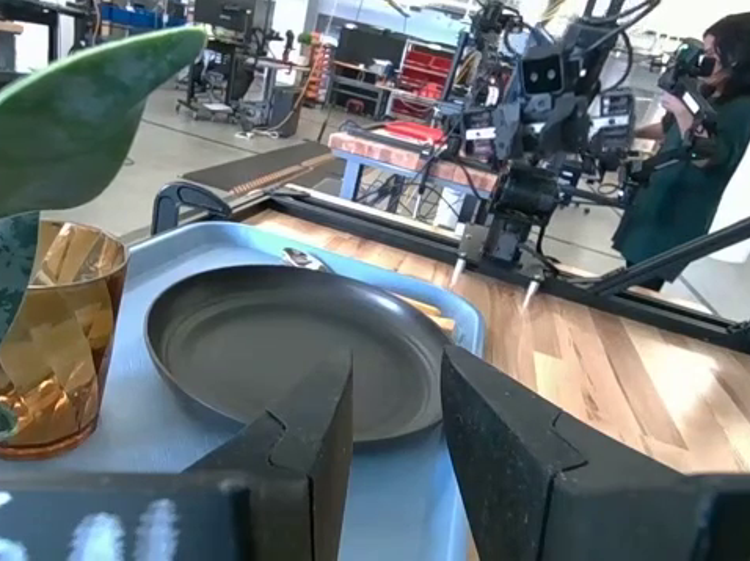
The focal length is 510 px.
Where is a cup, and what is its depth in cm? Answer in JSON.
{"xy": [41, 378], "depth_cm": 25.6}
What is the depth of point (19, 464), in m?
0.269
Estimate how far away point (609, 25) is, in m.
0.568
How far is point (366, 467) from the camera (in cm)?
33.1
